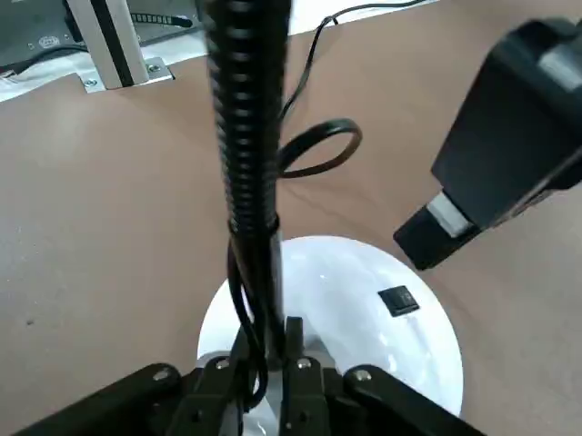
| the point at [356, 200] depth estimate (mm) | 267 |
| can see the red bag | No |
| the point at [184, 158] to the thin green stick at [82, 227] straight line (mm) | Not in frame |
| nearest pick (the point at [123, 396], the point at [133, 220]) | point at [123, 396] |
